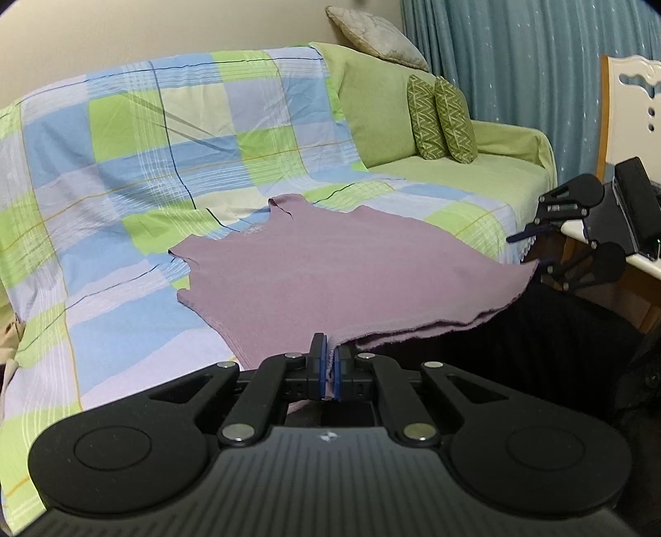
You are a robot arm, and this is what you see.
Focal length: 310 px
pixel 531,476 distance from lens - 0.040 meters.
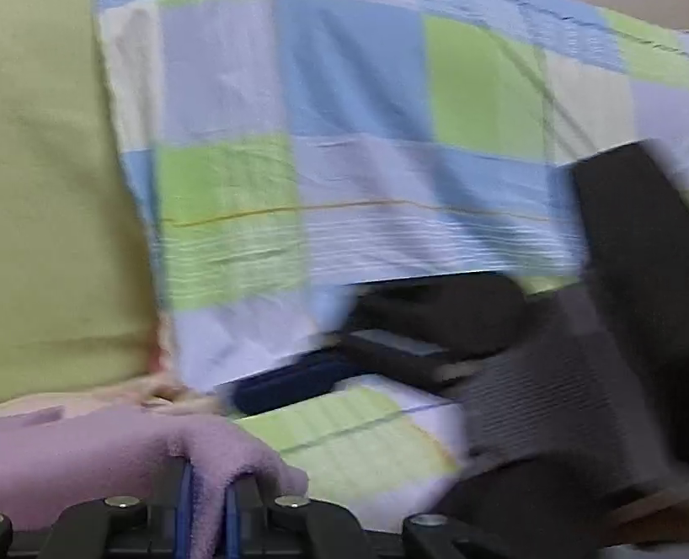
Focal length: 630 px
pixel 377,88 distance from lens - 0.616 meters.
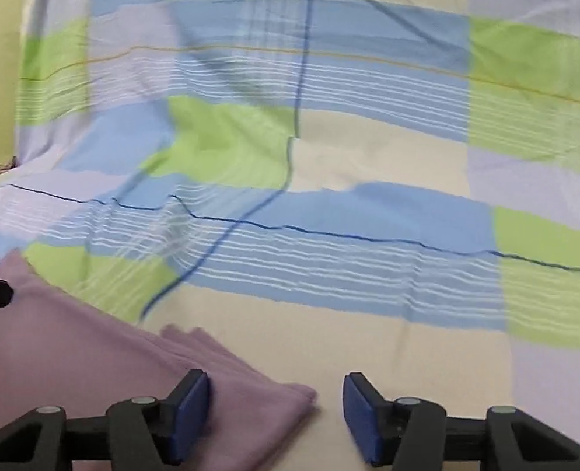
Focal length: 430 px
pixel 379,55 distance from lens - 0.422 meters.
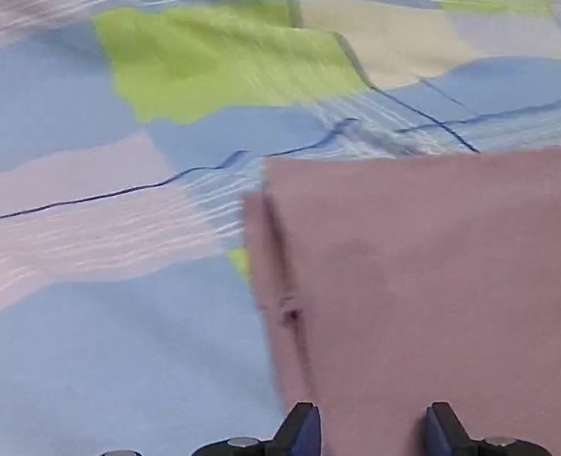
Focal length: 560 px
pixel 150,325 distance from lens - 0.192 meters.
